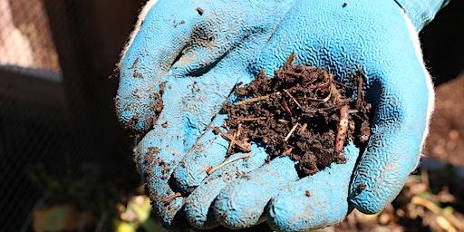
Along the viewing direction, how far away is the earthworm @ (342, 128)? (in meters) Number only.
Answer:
0.377
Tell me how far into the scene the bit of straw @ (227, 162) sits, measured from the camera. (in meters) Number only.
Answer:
0.384
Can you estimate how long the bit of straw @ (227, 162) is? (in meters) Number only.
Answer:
0.021
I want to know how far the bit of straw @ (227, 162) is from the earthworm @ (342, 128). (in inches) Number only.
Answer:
2.1
